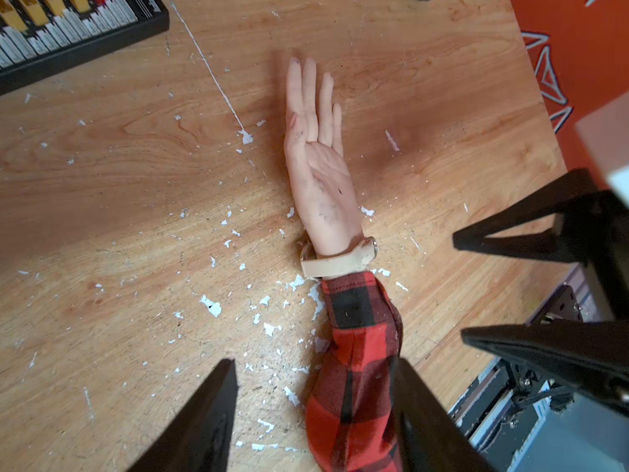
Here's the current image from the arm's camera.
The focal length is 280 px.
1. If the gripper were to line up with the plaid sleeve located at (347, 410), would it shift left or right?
right
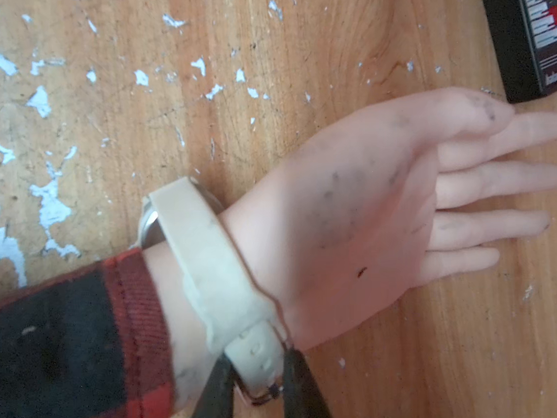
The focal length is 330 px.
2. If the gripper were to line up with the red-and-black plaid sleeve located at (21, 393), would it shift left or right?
left
